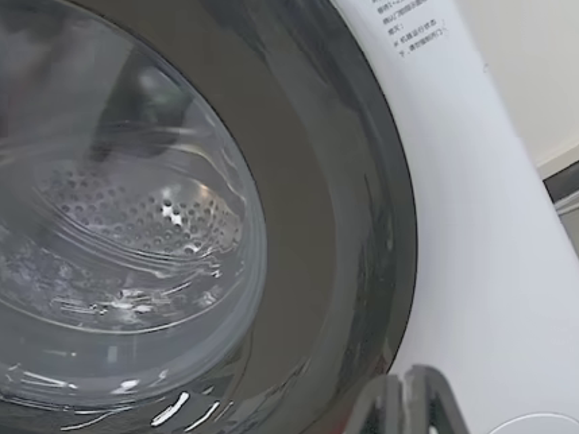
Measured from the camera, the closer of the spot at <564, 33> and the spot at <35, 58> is the spot at <35, 58>.
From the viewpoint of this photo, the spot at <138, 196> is 19.7 inches away.
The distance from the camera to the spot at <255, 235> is 18.3 inches.
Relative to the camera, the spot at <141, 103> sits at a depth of 18.1 inches.
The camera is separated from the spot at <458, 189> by 17.7 inches.
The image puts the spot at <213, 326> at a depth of 19.8 inches.
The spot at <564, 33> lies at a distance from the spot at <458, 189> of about 25.3 inches.
